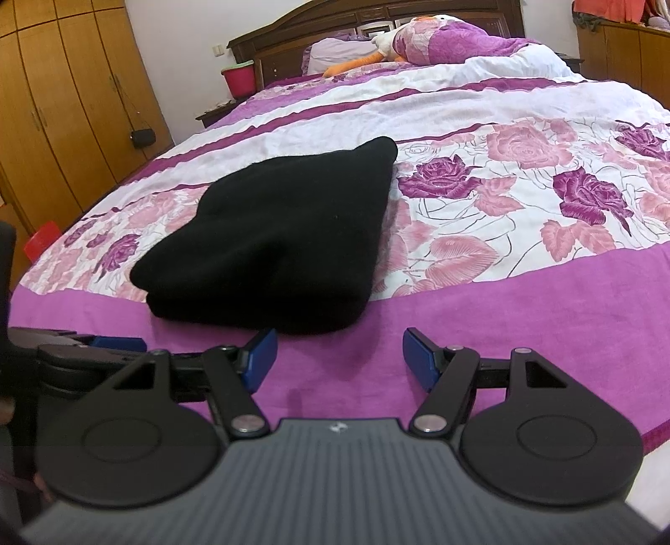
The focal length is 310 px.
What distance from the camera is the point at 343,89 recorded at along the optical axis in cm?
81.2

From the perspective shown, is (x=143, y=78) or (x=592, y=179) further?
(x=143, y=78)

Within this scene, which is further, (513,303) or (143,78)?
(143,78)

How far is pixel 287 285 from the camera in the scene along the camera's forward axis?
17.4 centimetres

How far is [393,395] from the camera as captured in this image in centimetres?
15.6

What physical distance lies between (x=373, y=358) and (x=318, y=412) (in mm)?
45

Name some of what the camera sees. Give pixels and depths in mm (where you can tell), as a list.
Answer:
- pink rose band [524,201]
- plush toy [419,42]: 957 mm
- red bucket [239,80]: 1887 mm

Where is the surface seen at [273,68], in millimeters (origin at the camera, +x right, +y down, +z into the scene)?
(-477, -1363, 1889)

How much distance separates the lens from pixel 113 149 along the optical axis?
6.039 feet

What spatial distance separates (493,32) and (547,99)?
176.0cm

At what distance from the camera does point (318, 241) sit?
0.172m

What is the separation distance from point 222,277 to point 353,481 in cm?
16.6

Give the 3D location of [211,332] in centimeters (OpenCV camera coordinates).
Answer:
(-9.9, 5.6, 22.2)

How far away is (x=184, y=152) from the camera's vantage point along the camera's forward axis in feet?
3.033

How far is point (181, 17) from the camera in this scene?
174.0cm

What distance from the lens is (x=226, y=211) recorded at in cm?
26.5

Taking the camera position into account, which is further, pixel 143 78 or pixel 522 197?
pixel 143 78

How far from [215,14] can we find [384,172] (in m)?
2.559
